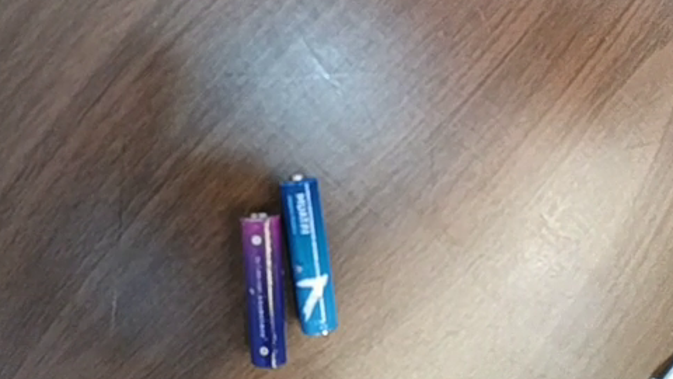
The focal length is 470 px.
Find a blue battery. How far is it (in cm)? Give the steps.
Position in the image: (304, 226)
Endpoints: (297, 175), (321, 335)
Span in the image = sqrt((321 - 297)^2 + (335 - 175)^2) = 162 px
True span: about 4.4 cm
Distance from the camera = focal length * true span / span in the image = 470 * 4.4 / 162 = 12.8 cm
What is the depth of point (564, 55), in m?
0.133
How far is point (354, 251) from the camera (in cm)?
13.2
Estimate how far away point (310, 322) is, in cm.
12.2
